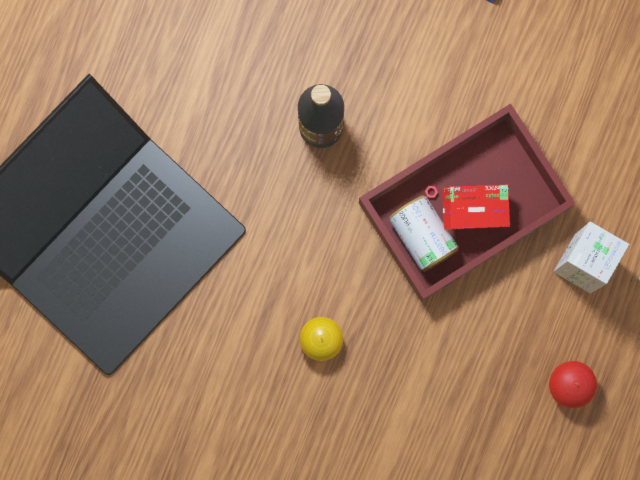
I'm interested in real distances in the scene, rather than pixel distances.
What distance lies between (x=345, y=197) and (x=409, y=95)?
8.19 inches

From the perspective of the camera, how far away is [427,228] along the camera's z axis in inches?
125.47

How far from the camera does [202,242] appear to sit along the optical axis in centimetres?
325.0

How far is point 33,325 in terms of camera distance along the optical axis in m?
3.25

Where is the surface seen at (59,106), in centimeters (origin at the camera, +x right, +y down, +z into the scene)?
(-42.1, -21.6, 309.6)

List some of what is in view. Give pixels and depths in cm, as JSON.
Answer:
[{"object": "laptop", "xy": [104, 226], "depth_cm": 325.2}, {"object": "bottle", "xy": [321, 115], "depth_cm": 305.6}]

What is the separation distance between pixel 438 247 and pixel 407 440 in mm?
332

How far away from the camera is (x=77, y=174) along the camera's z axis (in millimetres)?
3201

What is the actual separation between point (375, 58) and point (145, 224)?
0.49 meters

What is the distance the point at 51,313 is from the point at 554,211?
2.832 feet

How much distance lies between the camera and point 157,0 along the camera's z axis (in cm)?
330.8

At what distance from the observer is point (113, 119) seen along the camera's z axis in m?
3.19

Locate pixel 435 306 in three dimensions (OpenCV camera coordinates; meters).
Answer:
(0.196, 0.113, 3.250)

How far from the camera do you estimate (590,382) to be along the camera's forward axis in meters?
3.17

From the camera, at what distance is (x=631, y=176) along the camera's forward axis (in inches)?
128.86
